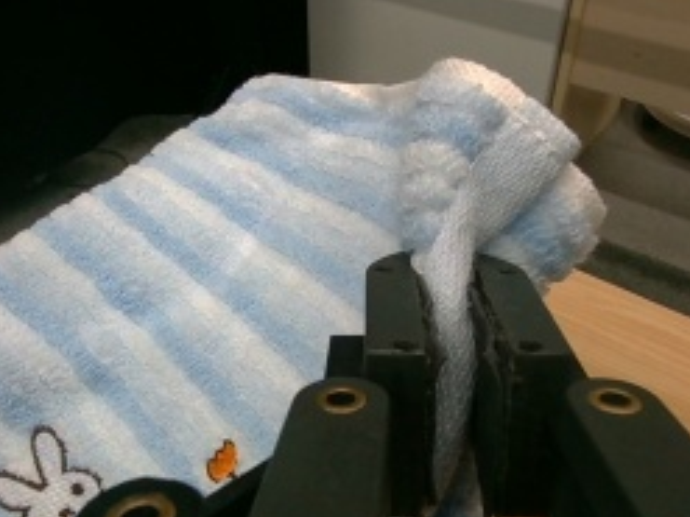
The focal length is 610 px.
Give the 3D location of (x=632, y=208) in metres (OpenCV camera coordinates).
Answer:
(0.735, -0.128, 1.498)

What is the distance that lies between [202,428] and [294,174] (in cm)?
7.7

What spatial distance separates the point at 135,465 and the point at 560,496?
0.093 meters

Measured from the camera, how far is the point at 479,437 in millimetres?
86

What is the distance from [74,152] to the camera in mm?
1631

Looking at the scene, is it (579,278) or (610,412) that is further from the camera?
(579,278)

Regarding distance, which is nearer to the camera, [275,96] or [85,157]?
[275,96]

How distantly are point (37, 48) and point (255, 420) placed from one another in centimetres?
154.5

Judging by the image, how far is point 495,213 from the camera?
116mm

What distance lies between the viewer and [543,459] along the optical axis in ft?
0.248

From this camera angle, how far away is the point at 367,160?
16.8cm

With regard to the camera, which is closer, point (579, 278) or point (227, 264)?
point (227, 264)

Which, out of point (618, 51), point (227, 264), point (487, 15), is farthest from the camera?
point (487, 15)

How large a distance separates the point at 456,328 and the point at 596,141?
185.2 cm

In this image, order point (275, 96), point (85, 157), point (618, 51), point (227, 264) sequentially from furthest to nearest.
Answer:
point (85, 157) → point (618, 51) → point (275, 96) → point (227, 264)

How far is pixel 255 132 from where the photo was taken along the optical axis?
7.40 inches

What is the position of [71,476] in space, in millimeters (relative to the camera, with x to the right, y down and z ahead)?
(-58, 47, 133)

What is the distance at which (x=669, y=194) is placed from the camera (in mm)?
1540

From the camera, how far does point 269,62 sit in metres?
1.563

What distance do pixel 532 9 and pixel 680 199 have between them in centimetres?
64.4

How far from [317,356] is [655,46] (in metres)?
1.335

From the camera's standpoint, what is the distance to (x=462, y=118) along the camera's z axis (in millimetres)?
116

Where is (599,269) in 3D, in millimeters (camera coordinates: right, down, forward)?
(586, 26, 1359)
